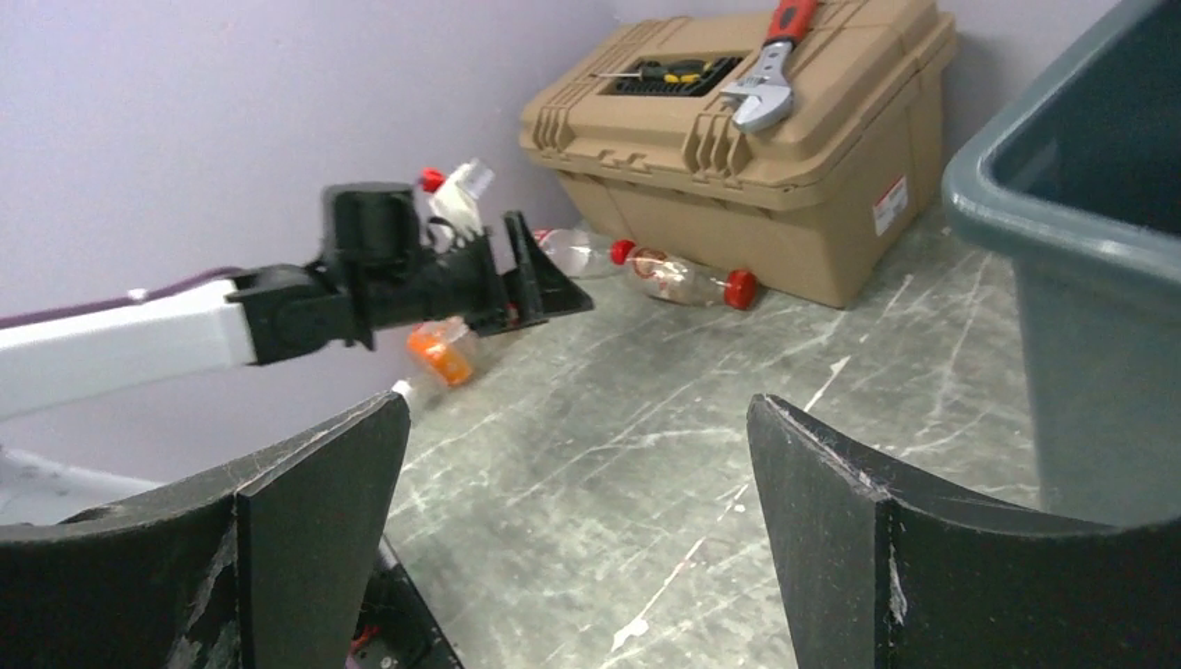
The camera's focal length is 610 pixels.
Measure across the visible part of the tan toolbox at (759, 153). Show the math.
Physical size ≈ 45.5 cm
Opposite edges: (528, 153), (940, 153)
Size in pixels = 940 - 528 = 412 px
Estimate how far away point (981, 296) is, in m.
0.538
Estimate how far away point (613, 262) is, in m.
0.794
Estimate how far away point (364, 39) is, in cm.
71.7
